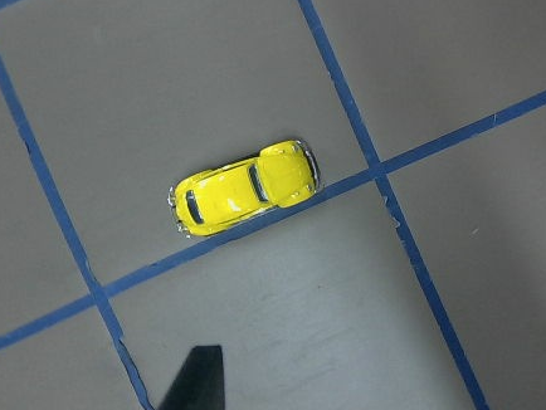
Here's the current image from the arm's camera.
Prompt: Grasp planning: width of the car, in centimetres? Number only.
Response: 4.1

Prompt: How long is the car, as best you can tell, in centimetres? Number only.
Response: 11.2

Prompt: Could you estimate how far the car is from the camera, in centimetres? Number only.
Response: 41.9

